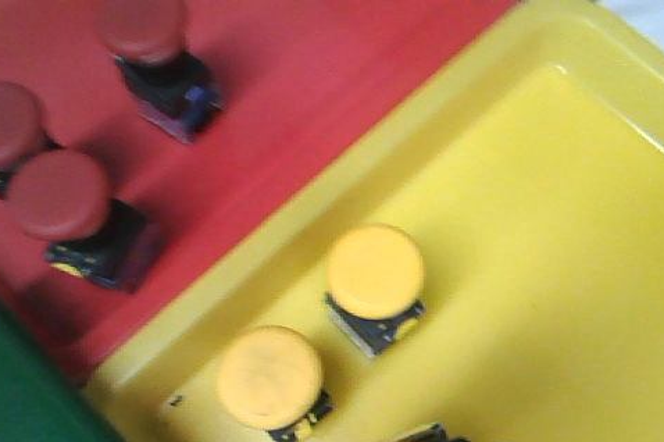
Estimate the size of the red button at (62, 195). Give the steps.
Real size ≈ 3.8 cm
Edge pixels: (7, 195), (110, 195)
Size in pixels = 110 - 7 = 103 px
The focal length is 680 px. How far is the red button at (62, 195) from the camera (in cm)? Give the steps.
Distance from the camera = focal length · real size / size in pixels = 680 · 3.8 / 103 = 25.1 cm
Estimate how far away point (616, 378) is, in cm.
32.4
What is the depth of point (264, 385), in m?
0.245
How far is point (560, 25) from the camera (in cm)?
35.2
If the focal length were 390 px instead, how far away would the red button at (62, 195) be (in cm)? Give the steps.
Distance from the camera = focal length · real size / size in pixels = 390 · 3.8 / 103 = 14.4 cm
